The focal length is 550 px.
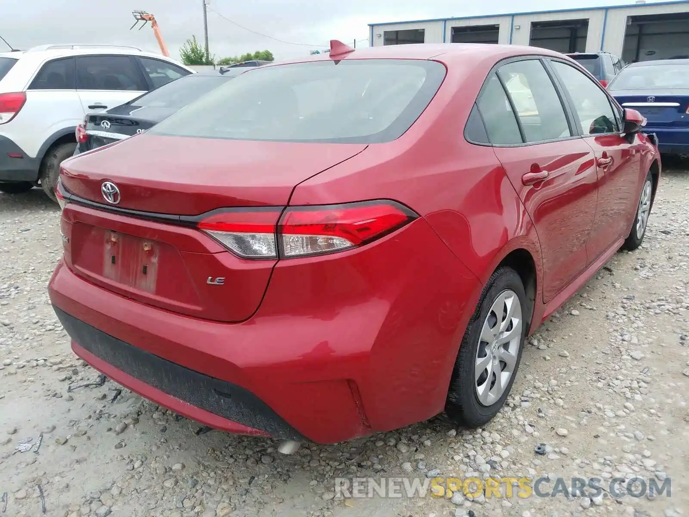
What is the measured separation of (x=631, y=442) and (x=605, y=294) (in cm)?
167

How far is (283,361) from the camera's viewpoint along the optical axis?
163 cm

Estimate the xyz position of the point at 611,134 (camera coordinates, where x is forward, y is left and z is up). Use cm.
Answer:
(342, -165, 77)

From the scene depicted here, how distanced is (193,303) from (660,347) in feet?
8.50

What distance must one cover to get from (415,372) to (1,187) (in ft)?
22.3

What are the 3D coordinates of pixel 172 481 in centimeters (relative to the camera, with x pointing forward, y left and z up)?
(212, 66, -86)

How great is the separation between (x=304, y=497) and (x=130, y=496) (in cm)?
65

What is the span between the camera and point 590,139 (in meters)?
3.06

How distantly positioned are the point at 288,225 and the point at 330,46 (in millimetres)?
1449

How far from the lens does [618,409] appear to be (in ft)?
8.19

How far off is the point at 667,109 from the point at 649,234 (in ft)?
9.34

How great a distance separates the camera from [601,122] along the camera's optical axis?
3.36m

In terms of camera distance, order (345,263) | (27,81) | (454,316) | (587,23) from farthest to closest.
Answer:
(587,23) > (27,81) > (454,316) > (345,263)

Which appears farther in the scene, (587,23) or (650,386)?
(587,23)

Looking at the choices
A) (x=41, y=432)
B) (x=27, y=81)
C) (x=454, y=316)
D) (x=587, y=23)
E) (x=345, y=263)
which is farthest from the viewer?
(x=587, y=23)

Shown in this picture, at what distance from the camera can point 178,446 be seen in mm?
2330

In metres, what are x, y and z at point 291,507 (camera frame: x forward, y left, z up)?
(2.00, 0.19, -0.90)

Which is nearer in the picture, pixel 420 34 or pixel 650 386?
pixel 650 386

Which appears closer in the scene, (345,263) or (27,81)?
(345,263)

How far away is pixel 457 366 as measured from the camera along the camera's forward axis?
206 centimetres

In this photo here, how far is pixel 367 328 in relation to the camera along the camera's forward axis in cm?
164

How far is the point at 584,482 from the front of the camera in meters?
2.07

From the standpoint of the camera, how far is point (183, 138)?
218 cm
